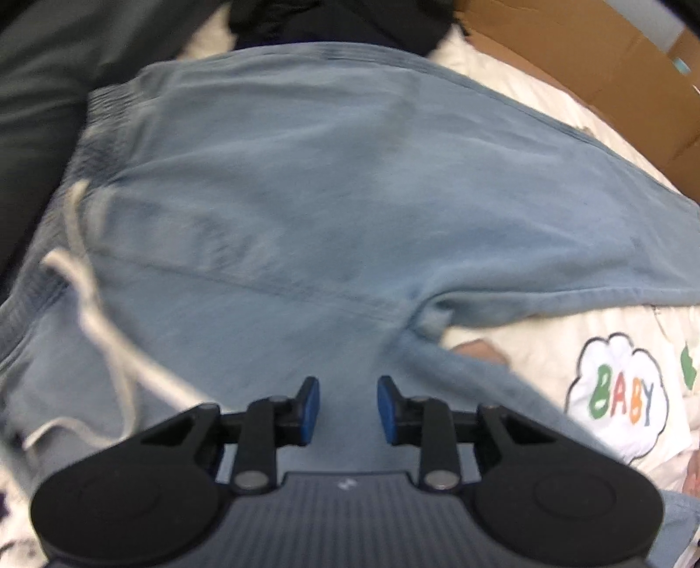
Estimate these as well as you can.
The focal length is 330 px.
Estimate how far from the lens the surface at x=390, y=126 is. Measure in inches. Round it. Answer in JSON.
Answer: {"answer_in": 8}
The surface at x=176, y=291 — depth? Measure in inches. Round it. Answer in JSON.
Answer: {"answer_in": 7}
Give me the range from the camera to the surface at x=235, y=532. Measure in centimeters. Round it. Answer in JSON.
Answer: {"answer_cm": 4}
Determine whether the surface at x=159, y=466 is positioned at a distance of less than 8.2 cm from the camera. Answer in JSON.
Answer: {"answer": true}
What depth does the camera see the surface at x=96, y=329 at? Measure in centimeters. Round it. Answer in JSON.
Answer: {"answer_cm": 16}
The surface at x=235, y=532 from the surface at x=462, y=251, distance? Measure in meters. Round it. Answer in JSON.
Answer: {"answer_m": 0.19}
